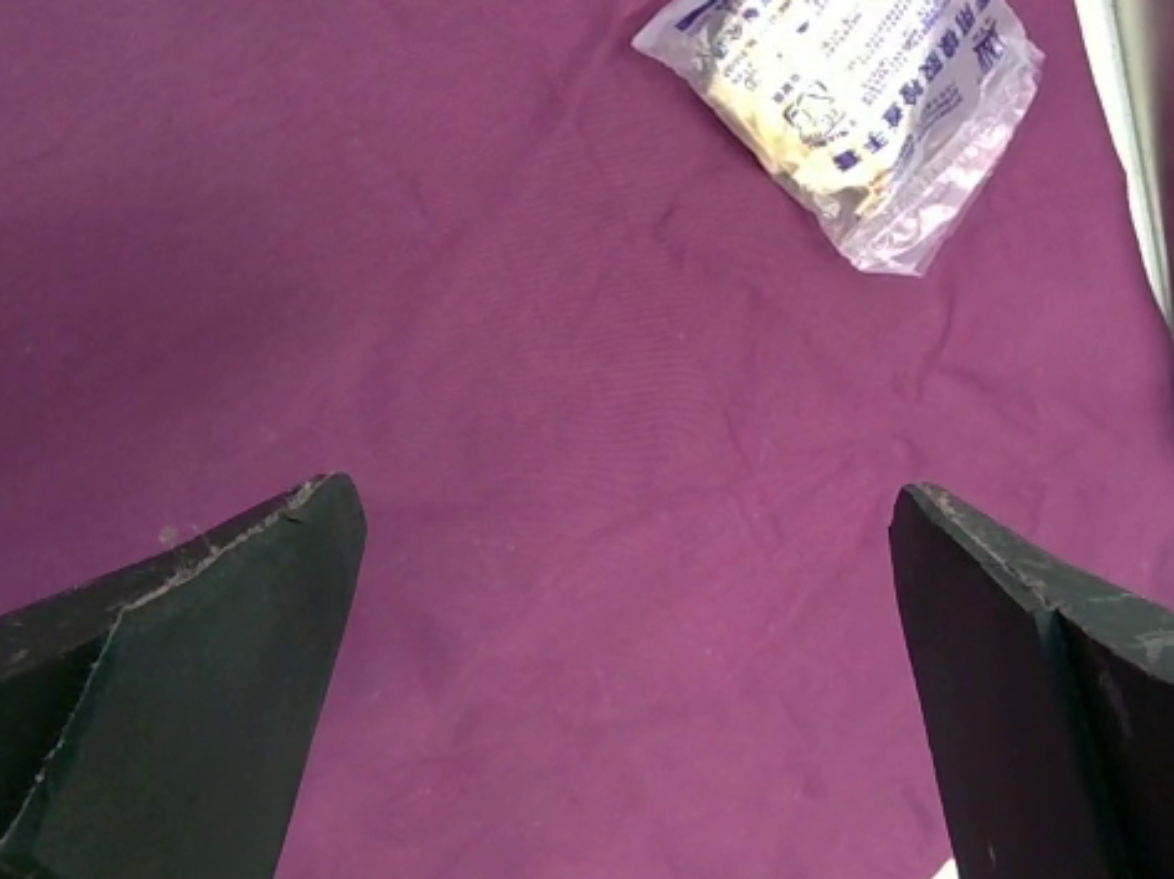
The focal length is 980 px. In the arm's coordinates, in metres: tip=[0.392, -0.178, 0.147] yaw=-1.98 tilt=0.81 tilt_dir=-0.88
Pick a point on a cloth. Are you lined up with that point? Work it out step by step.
Cloth: pixel (291, 167)
Spot straight below the gripper: (435, 379)
Gap right in the picture ≈ -0.034 m
Gap up in the picture ≈ 0.055 m
Picture right, in the arm's axes = (cos(yaw), sin(yaw)) = (cos(-1.98), sin(-1.98)) = (-0.398, -0.917)
Picture up, in the arm's axes = (-sin(yaw), cos(yaw)) = (0.917, -0.398)
Move = gap right × picture right + gap up × picture up = -0.034 × (-0.398, -0.917) + 0.055 × (0.917, -0.398) = (0.064, 0.009) m
New position = tip + move = (0.392, -0.178) + (0.064, 0.009) = (0.456, -0.169) m
Distance to move = √(0.064² + 0.009²) = 0.065 m
Lined up (within 0.02 m)? 0.065 ≥ 0.02, so no
